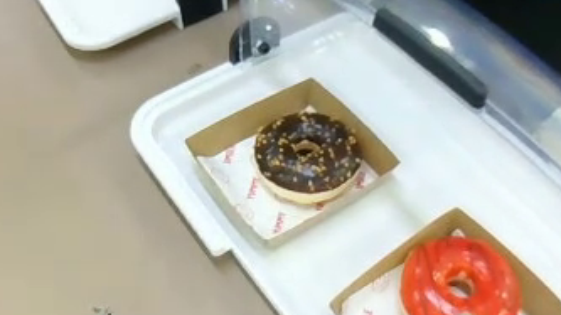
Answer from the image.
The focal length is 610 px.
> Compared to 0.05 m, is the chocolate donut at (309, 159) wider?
Yes
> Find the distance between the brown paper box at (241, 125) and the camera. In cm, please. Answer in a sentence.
The brown paper box at (241, 125) is at a depth of 55.5 cm.
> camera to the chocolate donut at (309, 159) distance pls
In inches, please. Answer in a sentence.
Looking through the camera, the chocolate donut at (309, 159) is about 20.5 in away.
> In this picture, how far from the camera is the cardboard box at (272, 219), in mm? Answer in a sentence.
The cardboard box at (272, 219) lies at roughly 509 mm from the camera.
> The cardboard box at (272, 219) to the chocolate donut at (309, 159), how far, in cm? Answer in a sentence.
Between the cardboard box at (272, 219) and the chocolate donut at (309, 159), the distance is 6.1 cm.
